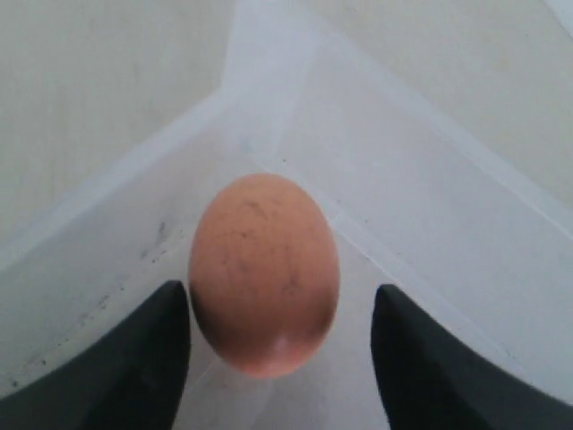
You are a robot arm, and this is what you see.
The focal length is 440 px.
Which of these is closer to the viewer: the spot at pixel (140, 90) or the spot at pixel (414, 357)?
The spot at pixel (414, 357).
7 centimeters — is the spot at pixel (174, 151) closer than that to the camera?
No.
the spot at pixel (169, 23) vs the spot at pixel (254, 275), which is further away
The spot at pixel (169, 23).
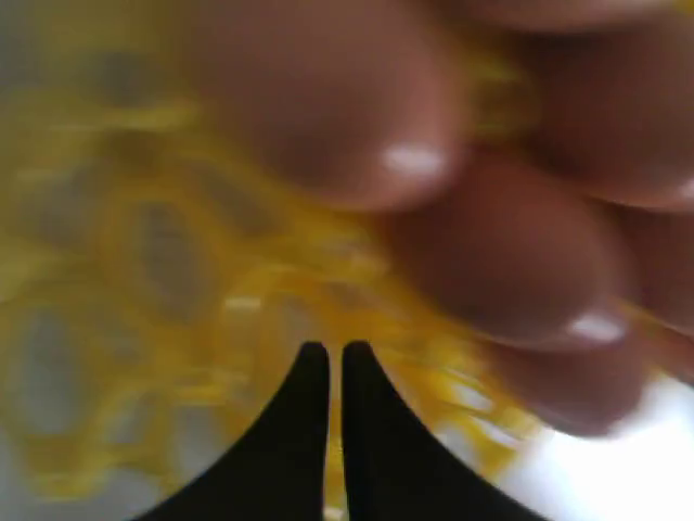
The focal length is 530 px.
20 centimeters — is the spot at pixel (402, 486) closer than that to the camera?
Yes.
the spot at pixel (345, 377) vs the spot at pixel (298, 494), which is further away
The spot at pixel (345, 377).
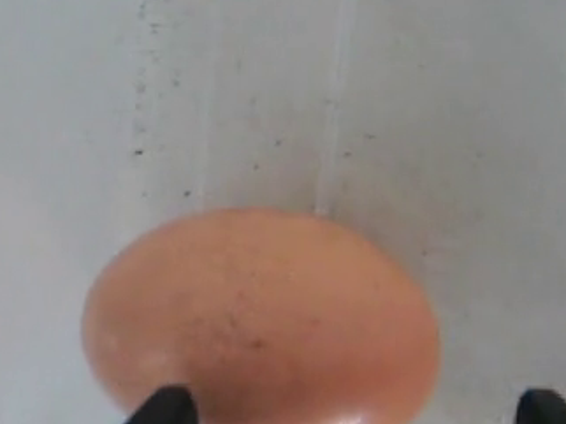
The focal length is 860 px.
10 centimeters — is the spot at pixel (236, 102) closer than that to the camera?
No.
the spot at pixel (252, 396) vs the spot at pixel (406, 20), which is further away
The spot at pixel (406, 20).
